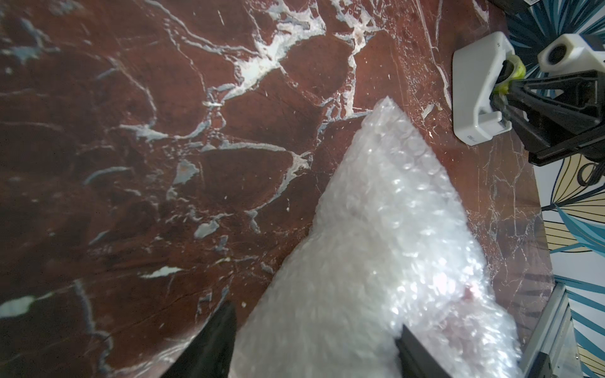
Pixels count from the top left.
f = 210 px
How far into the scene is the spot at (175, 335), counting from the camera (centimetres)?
10.8cm

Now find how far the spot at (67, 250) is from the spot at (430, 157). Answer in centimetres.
16.8cm

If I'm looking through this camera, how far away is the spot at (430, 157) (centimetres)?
10.1cm

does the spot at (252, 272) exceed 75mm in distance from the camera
Yes

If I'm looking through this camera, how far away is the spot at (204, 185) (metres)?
0.121m

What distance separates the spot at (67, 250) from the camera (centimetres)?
9.2cm

